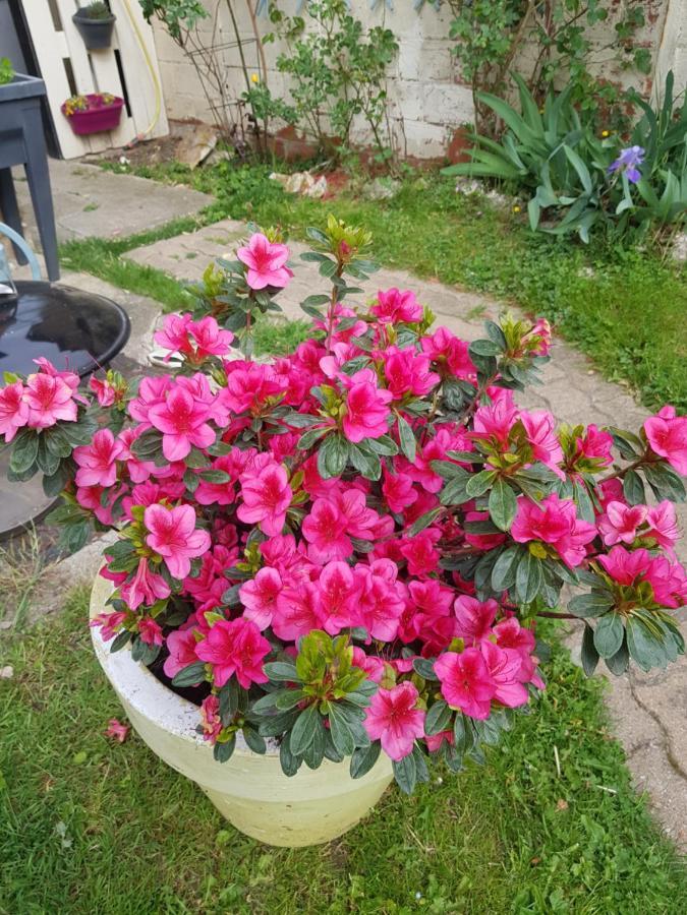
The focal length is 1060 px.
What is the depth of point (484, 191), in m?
2.749
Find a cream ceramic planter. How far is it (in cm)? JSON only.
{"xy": [245, 769], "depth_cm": 112.1}
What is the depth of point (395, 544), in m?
1.117
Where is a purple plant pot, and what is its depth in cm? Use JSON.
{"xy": [96, 116], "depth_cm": 354.3}
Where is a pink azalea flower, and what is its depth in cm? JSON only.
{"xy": [554, 527], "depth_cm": 100.9}
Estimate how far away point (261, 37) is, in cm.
324.5
